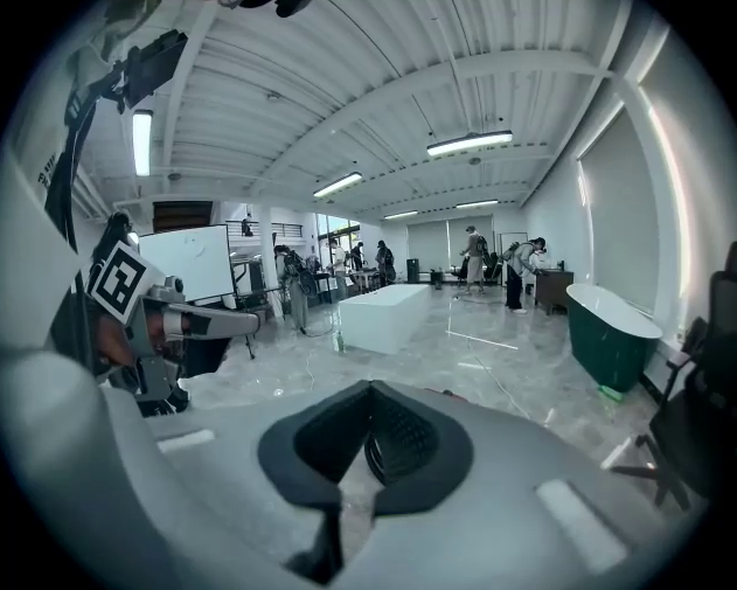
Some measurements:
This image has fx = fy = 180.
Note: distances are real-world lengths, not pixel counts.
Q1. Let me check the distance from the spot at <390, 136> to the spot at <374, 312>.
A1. Straight line: 2.655 metres.

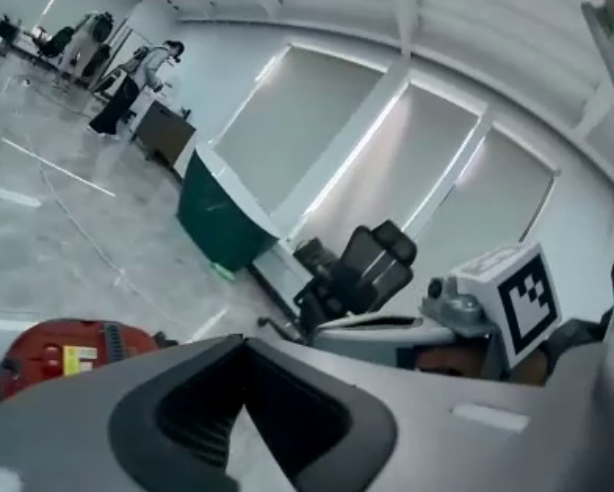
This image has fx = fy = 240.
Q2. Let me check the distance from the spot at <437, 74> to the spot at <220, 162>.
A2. Straight line: 2.453 metres.

